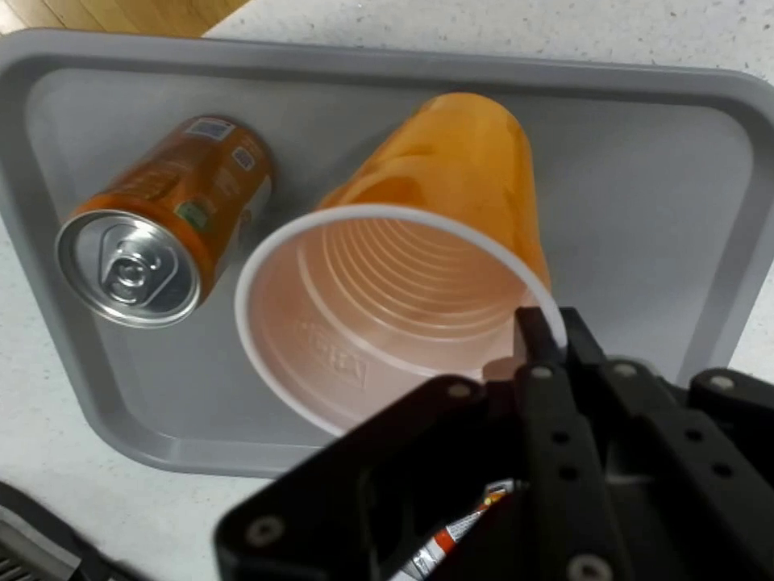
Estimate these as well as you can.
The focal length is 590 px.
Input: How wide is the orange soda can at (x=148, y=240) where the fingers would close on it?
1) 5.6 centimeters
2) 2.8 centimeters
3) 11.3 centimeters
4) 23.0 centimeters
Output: 1
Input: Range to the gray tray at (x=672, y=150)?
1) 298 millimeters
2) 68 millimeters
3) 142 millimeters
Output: 1
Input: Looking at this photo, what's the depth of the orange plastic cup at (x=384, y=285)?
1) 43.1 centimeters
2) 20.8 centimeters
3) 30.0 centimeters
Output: 2
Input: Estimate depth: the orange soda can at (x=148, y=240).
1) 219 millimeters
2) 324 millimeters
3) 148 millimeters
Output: 1
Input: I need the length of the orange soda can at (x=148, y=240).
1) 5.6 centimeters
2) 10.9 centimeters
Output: 2
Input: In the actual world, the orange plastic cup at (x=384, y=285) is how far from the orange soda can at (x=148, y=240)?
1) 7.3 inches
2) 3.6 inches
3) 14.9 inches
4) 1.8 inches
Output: 2
